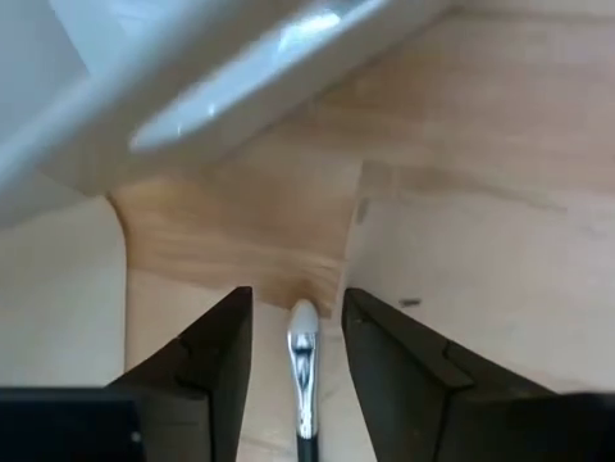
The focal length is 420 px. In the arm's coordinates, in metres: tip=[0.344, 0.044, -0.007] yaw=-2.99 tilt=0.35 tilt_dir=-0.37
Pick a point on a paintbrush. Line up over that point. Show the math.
Paintbrush: pixel (301, 366)
Where the gripper would land: (307, 293)
Gap right in the picture: about 0.000 m
Gap up in the picture: about -0.021 m
Picture right, in the arm's axes = (cos(yaw), sin(yaw)) = (cos(-2.99), sin(-2.99)) = (-0.989, -0.151)
Picture up, in the arm's axes = (-sin(yaw), cos(yaw)) = (0.151, -0.989)
Move = gap right * picture right + gap up * picture up = 0.000 * (-0.989, -0.151) + (-0.021) * (0.151, -0.989) = (-0.003, 0.021) m
Target = tip + move = (0.344, 0.044) + (-0.003, 0.021) = (0.341, 0.065) m
Distance to move = sqrt((-0.003)^2 + 0.021^2) = 0.021 m
Lined up already (within 0.02 m)? 0.021 >= 0.02, so no
